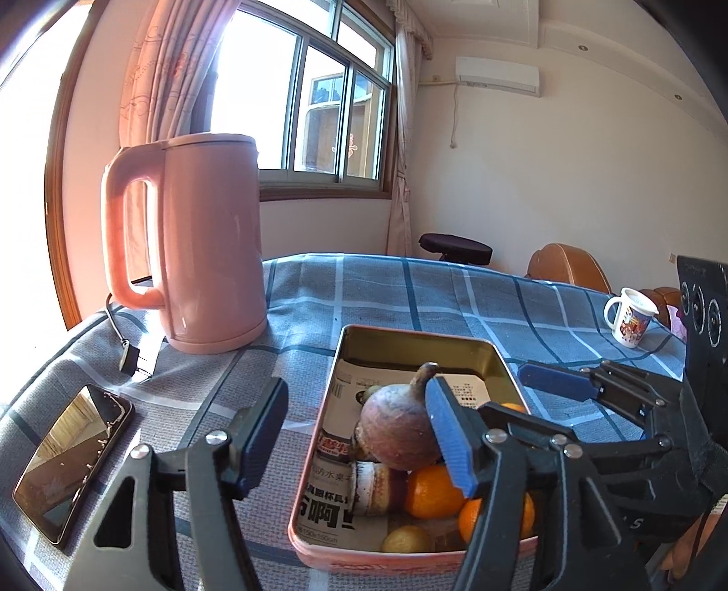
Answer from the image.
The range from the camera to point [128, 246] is 0.638 m.
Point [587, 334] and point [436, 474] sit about 0.465 m from each other.
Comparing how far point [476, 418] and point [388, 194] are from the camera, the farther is point [388, 194].
